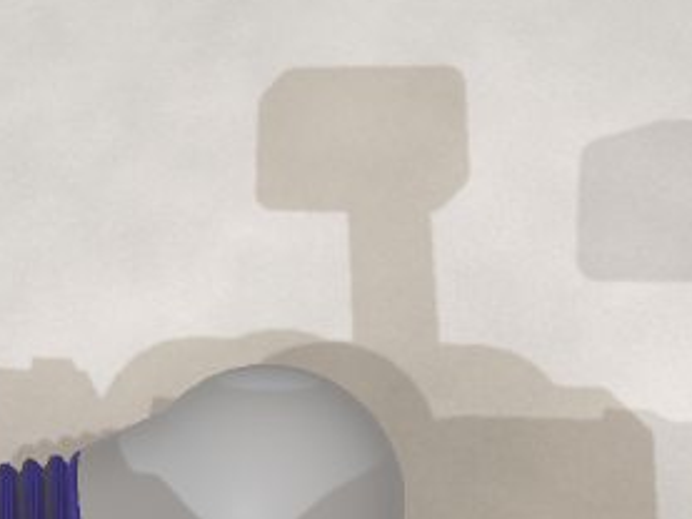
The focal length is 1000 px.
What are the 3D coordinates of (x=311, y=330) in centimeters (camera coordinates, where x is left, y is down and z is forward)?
(0.7, 1.3, 19.0)

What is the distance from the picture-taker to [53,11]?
22.3cm

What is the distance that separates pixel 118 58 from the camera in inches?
8.56

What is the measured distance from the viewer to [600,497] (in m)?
0.18

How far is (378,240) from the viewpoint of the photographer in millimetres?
198

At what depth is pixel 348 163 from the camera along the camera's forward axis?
20.6 centimetres

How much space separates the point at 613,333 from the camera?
0.19 meters

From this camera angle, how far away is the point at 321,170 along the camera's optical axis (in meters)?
0.20

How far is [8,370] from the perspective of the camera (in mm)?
185

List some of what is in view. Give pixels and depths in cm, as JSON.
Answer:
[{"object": "bulb", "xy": [178, 515], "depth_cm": 13.7}]
